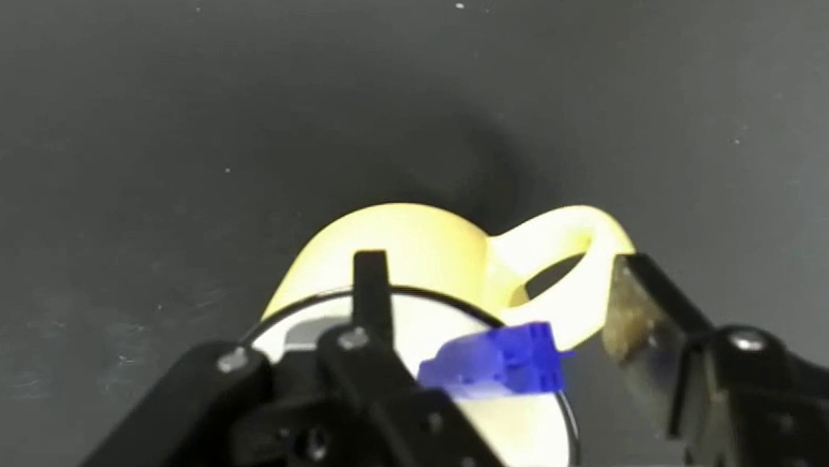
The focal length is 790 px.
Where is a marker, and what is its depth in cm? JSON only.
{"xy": [492, 365], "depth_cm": 17.2}
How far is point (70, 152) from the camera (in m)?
0.281
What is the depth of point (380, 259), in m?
0.157
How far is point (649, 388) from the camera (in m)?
0.146
